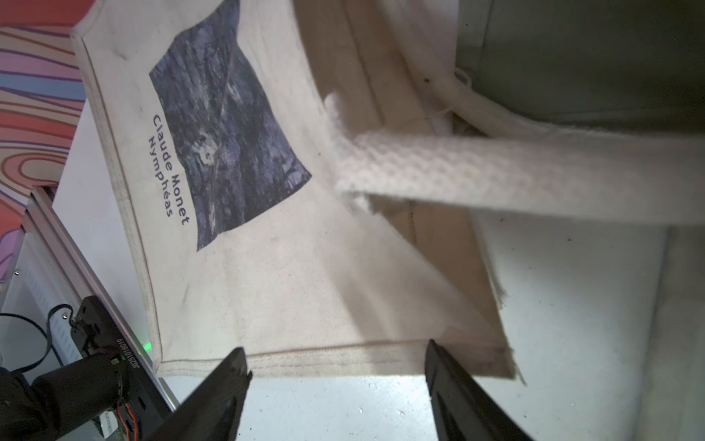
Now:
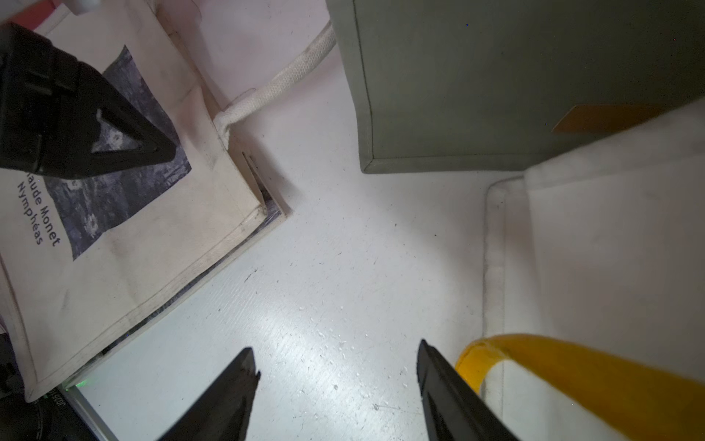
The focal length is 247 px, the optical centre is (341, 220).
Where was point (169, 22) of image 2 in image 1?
out of view
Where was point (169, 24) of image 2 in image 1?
out of view
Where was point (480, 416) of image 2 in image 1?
on the gripper
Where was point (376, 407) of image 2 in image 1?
out of view
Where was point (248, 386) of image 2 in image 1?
on the gripper
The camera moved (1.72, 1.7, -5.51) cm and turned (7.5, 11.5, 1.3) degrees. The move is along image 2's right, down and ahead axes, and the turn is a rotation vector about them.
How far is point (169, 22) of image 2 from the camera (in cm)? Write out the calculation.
In image 1: out of view, so can't triangulate
Depth ~ 29.0 cm
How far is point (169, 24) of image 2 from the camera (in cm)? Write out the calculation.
In image 1: out of view, so can't triangulate
Depth ~ 28.8 cm
